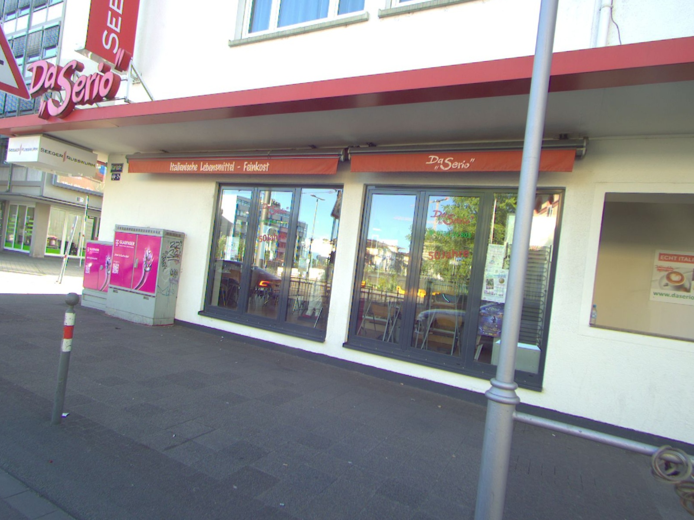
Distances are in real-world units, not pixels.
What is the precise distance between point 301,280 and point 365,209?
4.37 meters

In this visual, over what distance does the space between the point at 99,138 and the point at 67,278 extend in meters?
10.4

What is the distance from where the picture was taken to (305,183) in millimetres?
6940

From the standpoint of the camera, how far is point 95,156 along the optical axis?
9210 millimetres

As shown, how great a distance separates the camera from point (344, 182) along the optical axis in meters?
6.65

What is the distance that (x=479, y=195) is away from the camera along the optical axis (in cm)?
577

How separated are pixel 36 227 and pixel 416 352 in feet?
84.1

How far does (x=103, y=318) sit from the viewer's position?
7835 millimetres

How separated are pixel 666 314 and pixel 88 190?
28.3 meters

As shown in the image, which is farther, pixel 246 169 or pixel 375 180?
pixel 246 169

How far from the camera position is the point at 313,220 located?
16.3 meters

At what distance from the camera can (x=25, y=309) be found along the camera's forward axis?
773 cm

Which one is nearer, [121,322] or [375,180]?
[375,180]

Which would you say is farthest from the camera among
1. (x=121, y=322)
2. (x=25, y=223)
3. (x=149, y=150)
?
(x=25, y=223)

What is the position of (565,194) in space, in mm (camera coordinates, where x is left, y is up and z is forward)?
(-2595, 744, 5274)

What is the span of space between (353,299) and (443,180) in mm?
2102

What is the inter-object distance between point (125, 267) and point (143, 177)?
6.40 feet

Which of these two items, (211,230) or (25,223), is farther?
(25,223)

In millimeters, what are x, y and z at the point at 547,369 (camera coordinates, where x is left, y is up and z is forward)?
(-2369, -1249, 5179)

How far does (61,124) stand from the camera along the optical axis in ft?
24.0

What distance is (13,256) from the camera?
74.3 ft

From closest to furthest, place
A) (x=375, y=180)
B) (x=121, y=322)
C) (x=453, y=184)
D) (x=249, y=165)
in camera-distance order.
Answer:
(x=453, y=184) < (x=375, y=180) < (x=249, y=165) < (x=121, y=322)

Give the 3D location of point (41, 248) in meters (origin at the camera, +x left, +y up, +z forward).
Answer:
(17.53, 0.65, 23.66)
